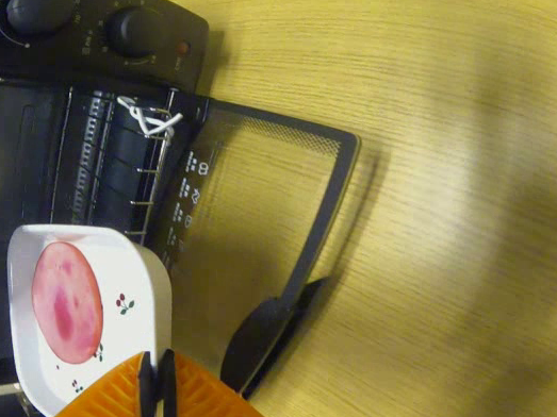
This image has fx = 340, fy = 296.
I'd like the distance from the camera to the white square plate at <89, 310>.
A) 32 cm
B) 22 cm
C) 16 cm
C) 16 cm
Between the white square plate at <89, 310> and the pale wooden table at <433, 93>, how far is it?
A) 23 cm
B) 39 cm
A) 23 cm
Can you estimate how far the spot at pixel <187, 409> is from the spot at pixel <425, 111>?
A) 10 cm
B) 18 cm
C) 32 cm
B) 18 cm
